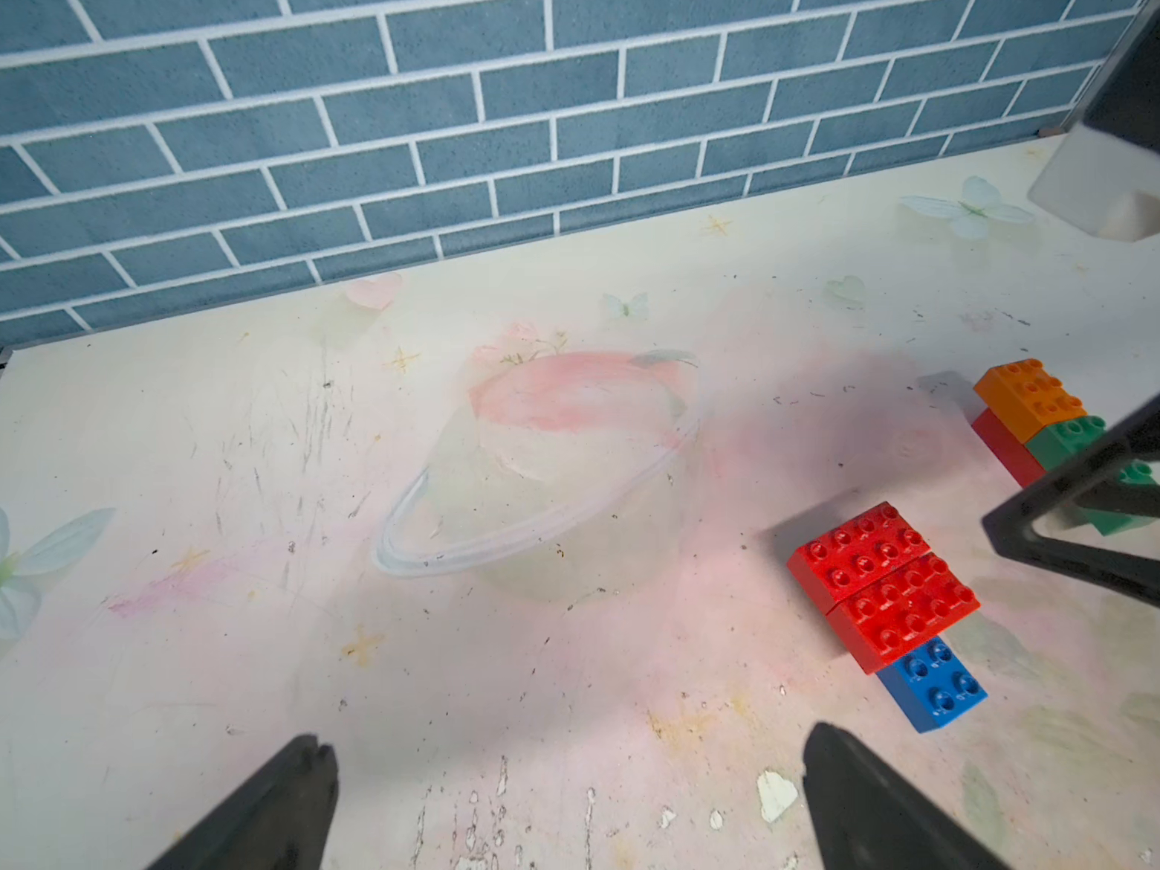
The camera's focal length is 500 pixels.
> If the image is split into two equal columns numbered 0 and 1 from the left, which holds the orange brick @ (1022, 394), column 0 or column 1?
column 1
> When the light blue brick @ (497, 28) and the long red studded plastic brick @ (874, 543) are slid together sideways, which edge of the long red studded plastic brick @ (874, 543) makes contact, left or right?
left
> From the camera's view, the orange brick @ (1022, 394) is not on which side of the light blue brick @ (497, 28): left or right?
left
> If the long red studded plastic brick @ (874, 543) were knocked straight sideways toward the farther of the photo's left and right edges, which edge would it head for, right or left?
left
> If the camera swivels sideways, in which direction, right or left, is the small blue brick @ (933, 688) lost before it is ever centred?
left
